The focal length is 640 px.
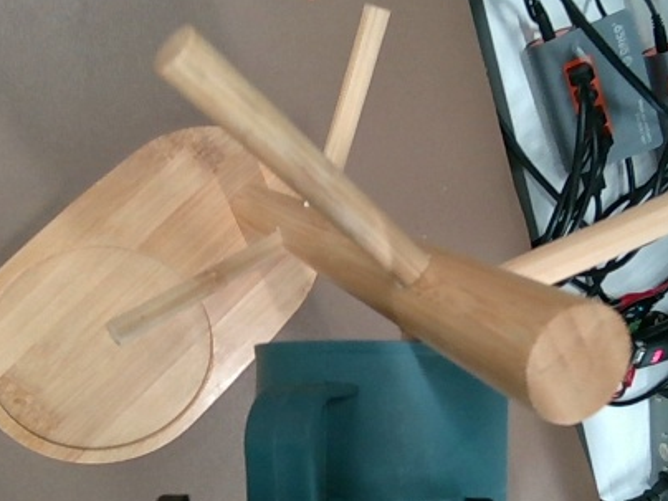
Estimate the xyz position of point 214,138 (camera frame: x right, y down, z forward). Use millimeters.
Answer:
(-66, -62, 367)

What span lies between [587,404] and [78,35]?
1.056 ft

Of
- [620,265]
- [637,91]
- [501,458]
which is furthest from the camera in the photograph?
[620,265]

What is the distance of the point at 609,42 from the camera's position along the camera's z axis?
41.2 centimetres

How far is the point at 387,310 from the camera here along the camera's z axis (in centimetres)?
17.3

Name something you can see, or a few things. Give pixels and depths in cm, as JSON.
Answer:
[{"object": "thick post", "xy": [491, 316], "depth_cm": 12.9}, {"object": "cup", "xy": [384, 448], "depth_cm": 15.5}]

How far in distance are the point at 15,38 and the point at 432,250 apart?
0.898 ft

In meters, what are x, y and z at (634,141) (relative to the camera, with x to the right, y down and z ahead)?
(0.205, -0.074, 0.434)

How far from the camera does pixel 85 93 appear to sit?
0.351 metres

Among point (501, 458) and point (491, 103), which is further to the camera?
point (491, 103)

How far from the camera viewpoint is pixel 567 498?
519mm

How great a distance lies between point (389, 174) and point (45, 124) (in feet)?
0.654

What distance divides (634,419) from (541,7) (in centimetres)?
34.7

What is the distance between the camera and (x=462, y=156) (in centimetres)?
43.0

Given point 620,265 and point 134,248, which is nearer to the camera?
point 134,248

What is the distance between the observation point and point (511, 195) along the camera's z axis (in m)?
0.447

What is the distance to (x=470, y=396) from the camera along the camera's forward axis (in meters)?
0.160

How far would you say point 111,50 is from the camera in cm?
35.2
